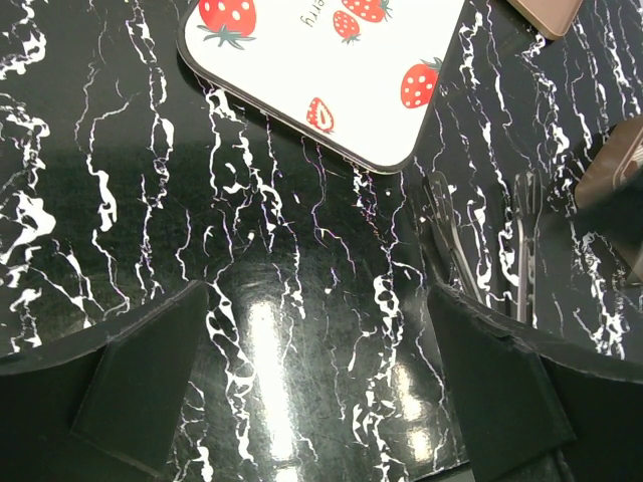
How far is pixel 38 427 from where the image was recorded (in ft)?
0.20

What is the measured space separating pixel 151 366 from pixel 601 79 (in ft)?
2.35

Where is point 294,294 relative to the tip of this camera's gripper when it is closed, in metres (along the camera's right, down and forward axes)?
(-0.025, 0.028, 0.222)

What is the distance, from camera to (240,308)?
353 millimetres

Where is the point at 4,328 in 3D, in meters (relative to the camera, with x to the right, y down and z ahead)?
(-0.241, 0.064, 0.293)

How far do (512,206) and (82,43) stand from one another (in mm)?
485

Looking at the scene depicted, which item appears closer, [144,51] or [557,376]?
[557,376]

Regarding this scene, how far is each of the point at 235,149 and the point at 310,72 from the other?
120mm

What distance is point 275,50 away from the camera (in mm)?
403

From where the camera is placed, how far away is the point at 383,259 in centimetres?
40.8

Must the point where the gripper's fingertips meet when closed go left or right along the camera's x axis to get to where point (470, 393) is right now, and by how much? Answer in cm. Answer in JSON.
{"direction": "right", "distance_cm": 4.4}

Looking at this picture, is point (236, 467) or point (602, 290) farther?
point (602, 290)

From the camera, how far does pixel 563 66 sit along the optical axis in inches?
21.82

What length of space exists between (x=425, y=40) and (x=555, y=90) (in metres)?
0.21

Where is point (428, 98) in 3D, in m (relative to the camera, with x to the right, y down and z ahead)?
(0.120, -0.166, 0.444)

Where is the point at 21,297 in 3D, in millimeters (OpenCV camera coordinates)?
(-233, 41, 300)

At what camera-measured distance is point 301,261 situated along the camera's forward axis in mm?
379

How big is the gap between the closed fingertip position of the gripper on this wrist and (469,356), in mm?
59

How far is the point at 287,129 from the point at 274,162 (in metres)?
0.04

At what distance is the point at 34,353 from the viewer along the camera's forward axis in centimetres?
8.0

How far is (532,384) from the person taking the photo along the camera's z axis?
0.259ft

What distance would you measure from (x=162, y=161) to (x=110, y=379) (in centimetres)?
30.5

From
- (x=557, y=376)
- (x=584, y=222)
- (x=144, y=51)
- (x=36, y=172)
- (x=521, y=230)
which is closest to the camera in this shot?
(x=557, y=376)

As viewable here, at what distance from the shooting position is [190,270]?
0.34 metres

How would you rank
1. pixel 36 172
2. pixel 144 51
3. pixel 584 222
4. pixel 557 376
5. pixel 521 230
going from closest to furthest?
pixel 557 376
pixel 36 172
pixel 144 51
pixel 521 230
pixel 584 222

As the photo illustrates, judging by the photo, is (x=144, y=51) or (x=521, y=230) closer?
(x=144, y=51)

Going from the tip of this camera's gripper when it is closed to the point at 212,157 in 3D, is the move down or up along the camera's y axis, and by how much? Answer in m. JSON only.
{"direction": "up", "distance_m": 0.102}
